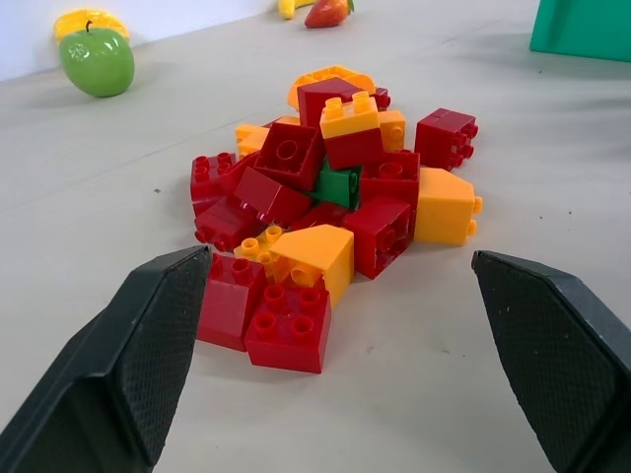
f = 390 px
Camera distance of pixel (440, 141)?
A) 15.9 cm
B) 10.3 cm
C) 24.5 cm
C) 24.5 cm

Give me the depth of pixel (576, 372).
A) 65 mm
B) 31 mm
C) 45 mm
A) 65 mm

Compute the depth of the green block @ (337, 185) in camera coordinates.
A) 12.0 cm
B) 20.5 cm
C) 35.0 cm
B) 20.5 cm

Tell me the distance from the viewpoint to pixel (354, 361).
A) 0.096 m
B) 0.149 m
B) 0.149 m

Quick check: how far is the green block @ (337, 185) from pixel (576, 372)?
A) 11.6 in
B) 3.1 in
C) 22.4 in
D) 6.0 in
D) 6.0 in

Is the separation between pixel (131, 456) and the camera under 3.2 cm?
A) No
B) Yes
A) No

